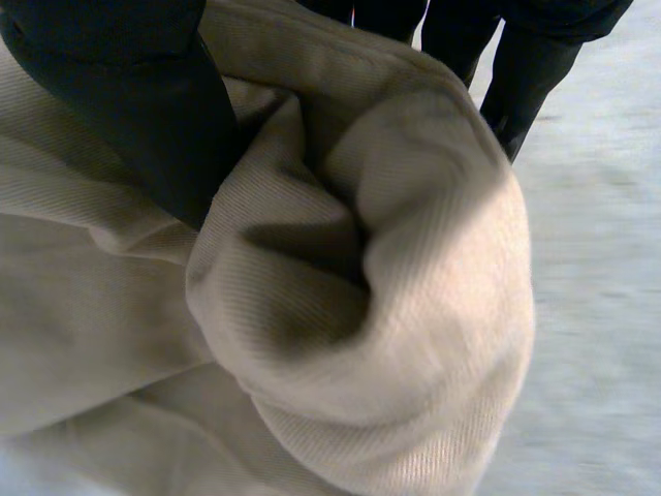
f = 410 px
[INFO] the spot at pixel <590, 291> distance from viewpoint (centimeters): 50
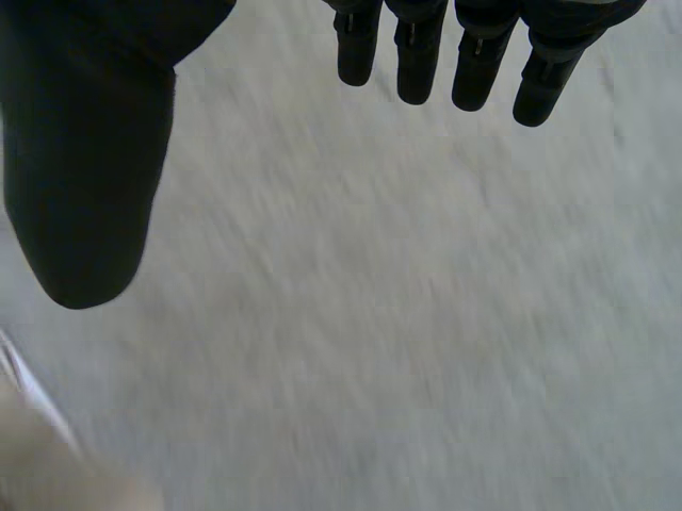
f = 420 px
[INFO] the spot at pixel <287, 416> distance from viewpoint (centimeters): 53
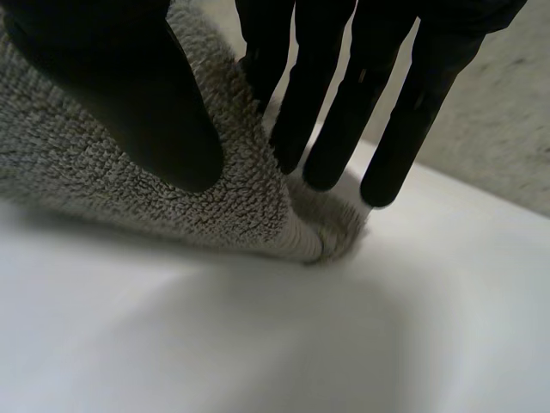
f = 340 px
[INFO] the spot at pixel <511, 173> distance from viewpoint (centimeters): 45
